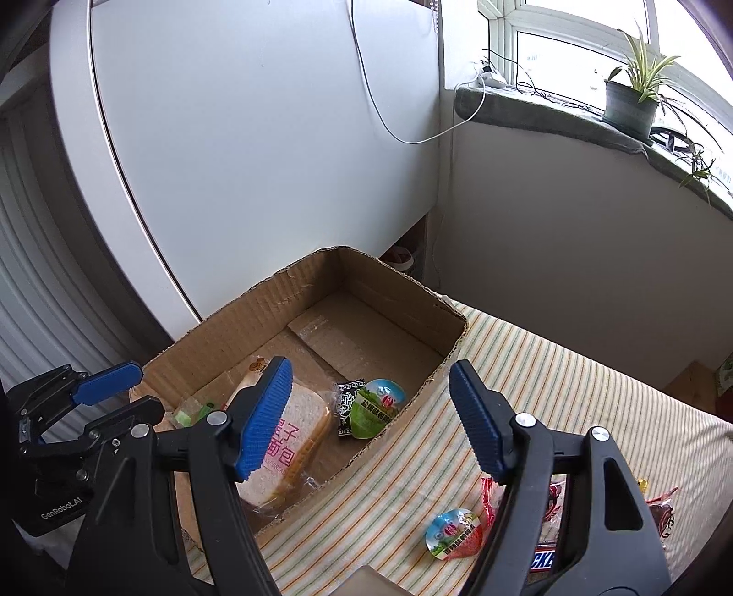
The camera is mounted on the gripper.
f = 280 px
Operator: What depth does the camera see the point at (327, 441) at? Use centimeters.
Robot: 20.2
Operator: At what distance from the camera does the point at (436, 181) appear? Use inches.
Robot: 26.3
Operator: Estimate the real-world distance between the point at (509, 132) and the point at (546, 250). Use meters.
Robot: 0.290
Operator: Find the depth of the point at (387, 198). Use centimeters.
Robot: 52.3
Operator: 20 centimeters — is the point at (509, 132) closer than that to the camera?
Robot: no
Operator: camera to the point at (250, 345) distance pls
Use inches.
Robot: 10.4
